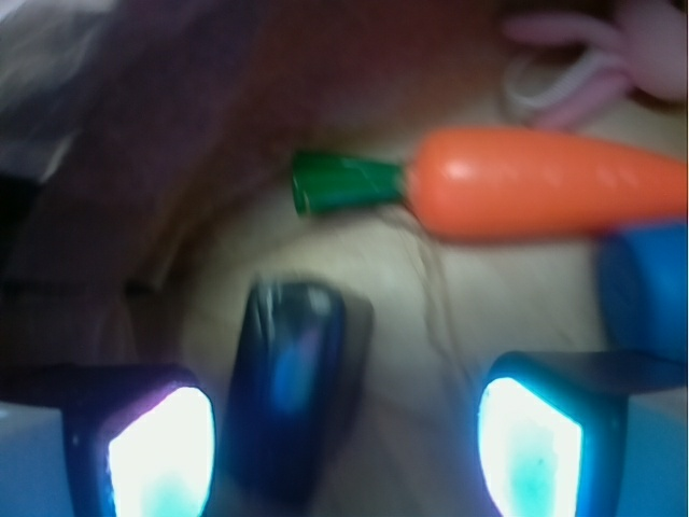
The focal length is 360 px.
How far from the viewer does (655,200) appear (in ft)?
0.279

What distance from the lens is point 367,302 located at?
0.372ft

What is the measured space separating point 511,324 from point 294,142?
3.46 inches

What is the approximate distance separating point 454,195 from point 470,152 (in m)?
0.012

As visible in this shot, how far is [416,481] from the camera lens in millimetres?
107

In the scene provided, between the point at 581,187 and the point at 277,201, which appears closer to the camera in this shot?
the point at 581,187

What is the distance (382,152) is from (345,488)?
0.109 meters

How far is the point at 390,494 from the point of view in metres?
0.109

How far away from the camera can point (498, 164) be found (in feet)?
0.293

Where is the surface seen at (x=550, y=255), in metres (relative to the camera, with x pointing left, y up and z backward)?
(-0.067, 0.002, -0.104)

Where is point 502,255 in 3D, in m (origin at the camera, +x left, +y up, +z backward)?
(-0.053, 0.002, -0.106)

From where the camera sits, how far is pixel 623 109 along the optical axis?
0.318ft

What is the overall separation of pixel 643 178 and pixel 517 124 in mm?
37

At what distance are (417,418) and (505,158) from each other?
79mm

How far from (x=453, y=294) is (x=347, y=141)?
5.9 centimetres

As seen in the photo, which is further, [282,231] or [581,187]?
[282,231]

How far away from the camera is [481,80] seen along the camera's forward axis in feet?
0.353

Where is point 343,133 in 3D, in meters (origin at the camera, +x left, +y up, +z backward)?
(-0.005, 0.042, -0.115)

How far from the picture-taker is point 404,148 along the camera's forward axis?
0.369 feet

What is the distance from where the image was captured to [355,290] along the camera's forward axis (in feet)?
0.375
